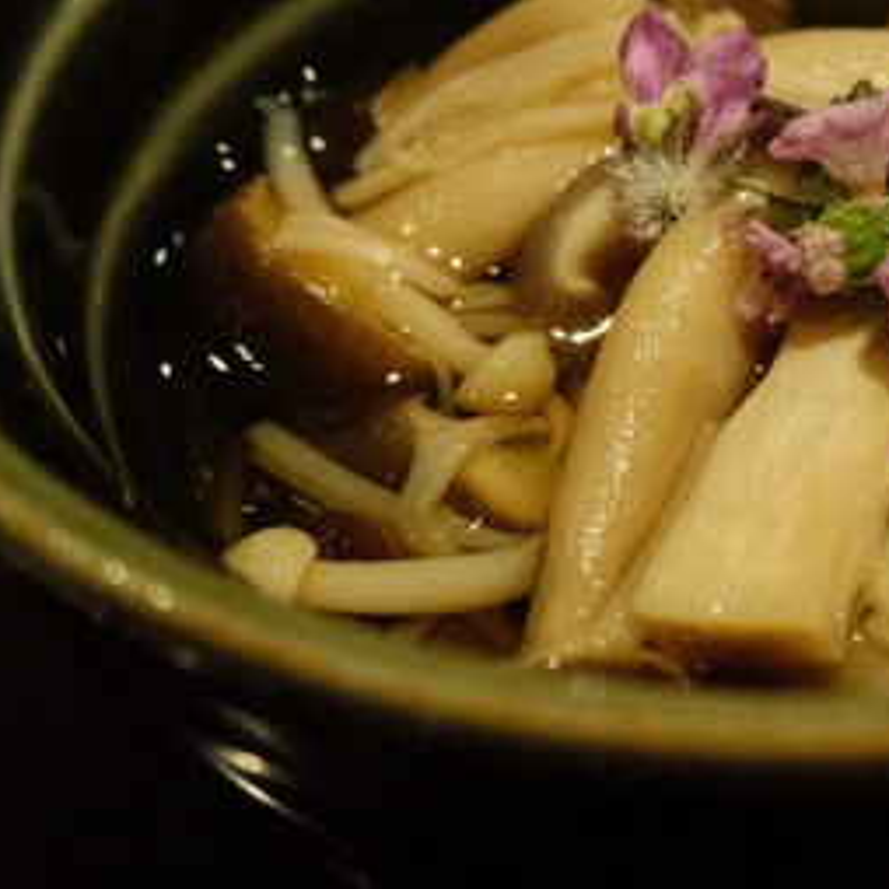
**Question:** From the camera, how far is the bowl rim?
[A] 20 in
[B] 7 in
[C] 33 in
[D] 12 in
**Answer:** B

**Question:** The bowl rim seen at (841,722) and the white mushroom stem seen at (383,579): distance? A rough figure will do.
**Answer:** 2 in

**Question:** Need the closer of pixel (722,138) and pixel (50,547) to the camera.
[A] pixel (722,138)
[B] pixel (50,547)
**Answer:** B

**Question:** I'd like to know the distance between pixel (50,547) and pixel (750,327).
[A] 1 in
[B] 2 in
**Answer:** B

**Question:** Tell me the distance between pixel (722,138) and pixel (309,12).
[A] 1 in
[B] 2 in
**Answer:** B

